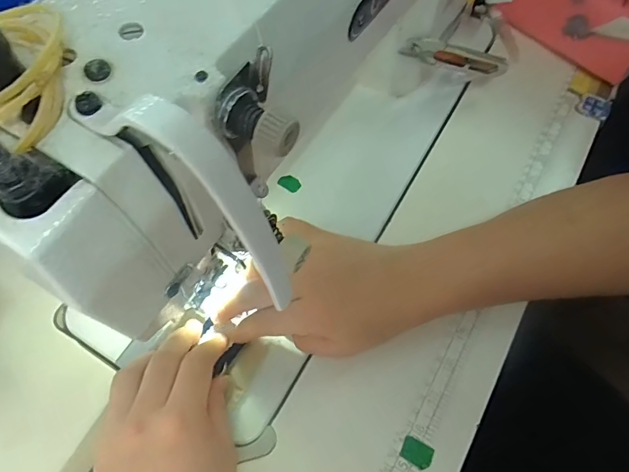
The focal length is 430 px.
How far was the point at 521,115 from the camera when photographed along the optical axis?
0.41 m

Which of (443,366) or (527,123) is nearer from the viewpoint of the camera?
(443,366)

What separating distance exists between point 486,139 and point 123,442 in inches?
14.51

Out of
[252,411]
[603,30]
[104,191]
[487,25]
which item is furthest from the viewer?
[487,25]

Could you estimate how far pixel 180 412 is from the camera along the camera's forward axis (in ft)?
0.75

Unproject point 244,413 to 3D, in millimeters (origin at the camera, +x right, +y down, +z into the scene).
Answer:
(-48, 121, 291)

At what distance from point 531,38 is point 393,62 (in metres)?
0.18

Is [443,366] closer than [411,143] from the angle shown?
Yes

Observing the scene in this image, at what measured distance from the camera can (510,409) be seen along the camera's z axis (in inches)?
19.00

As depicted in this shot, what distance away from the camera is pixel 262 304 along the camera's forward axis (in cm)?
27.5

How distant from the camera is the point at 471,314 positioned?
0.32 meters

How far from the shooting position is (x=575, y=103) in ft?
1.38

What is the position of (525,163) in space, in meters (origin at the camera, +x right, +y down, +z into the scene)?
(0.189, -0.065, 0.387)

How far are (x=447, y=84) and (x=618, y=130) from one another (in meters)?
0.30

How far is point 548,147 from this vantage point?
0.40 meters

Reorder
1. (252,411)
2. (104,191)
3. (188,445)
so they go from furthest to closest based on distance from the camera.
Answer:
(252,411) > (188,445) > (104,191)

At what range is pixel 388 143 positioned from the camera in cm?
41.4

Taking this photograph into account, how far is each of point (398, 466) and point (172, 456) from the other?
0.14 metres

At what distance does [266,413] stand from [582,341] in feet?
1.74

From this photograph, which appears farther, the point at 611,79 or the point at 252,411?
the point at 611,79

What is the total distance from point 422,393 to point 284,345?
0.334 ft

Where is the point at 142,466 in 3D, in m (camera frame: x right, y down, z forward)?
(-0.088, 0.118, 0.217)

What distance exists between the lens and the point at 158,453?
0.717 ft
